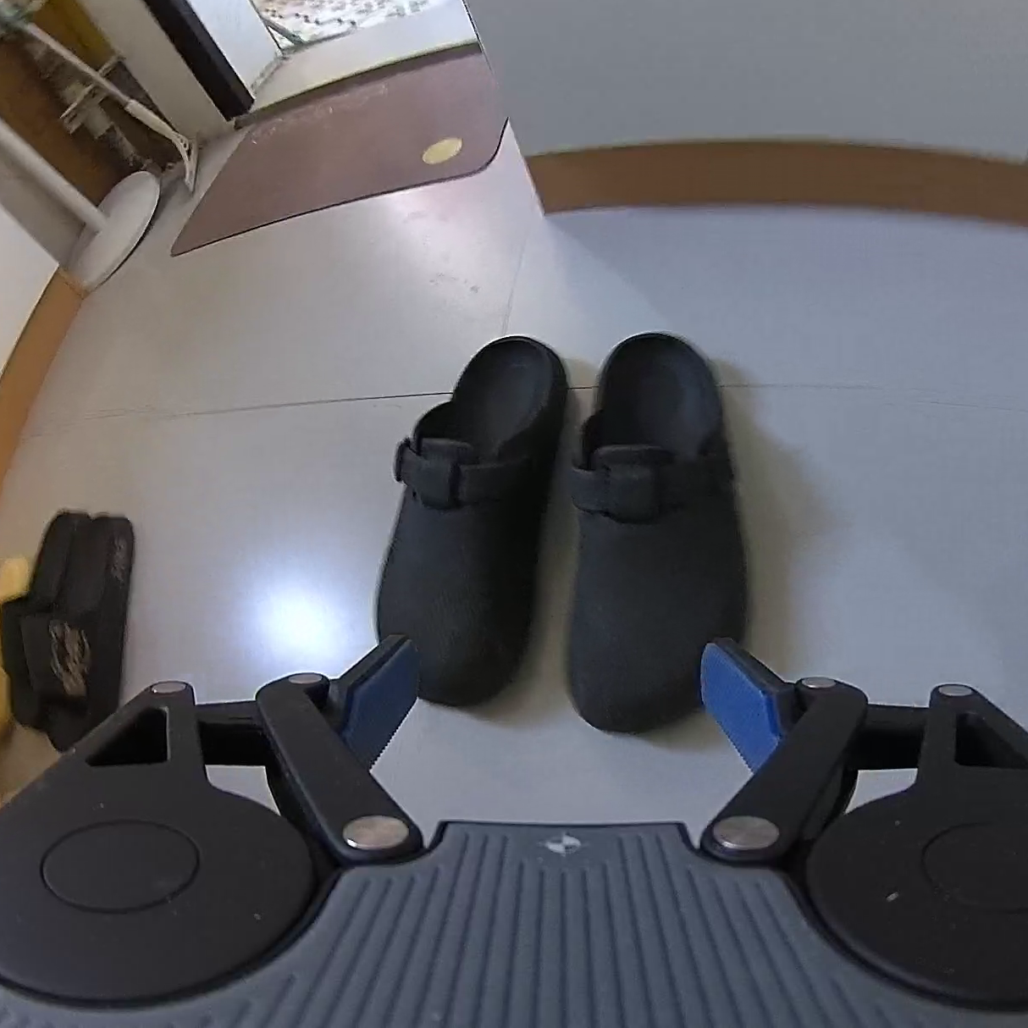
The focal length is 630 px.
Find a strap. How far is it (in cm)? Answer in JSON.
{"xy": [621, 490], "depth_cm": 35.7}
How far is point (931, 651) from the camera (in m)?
0.36
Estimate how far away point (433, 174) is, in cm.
69.3
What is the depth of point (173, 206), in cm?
90.3
